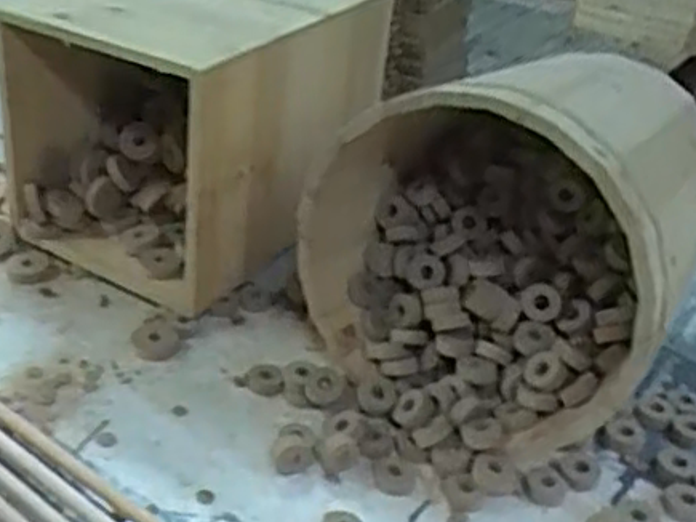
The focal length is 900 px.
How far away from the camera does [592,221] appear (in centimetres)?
63.8

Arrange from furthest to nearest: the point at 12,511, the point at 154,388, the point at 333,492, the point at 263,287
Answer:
the point at 263,287 > the point at 154,388 > the point at 333,492 > the point at 12,511

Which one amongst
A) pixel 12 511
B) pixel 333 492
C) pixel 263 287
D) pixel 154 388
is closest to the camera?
pixel 12 511

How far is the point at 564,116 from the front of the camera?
509mm

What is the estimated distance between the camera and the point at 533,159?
25.33 inches

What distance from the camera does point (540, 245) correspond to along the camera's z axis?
647 millimetres

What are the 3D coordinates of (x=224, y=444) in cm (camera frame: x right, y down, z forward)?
(-8.0, 11.8, 57.6)

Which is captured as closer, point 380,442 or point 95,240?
point 380,442

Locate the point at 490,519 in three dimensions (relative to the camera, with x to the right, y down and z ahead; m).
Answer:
(0.083, 0.153, 0.552)

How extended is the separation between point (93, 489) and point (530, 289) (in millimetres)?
311

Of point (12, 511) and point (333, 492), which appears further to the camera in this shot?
point (333, 492)

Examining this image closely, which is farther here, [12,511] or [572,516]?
[572,516]

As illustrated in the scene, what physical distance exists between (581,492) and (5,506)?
34.8 cm

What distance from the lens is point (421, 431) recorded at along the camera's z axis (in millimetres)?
582

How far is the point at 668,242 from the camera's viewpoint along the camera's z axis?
0.518 meters

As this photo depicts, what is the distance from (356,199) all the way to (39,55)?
11.12 inches

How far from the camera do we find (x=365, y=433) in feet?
1.929

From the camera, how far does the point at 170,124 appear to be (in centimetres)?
75.2

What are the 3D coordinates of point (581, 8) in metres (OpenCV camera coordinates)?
(0.615, -0.673, 2.506)

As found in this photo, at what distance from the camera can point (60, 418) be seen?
0.580 m

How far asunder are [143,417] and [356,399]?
14.3 centimetres

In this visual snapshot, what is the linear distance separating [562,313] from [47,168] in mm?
488

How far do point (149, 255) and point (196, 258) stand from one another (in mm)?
72
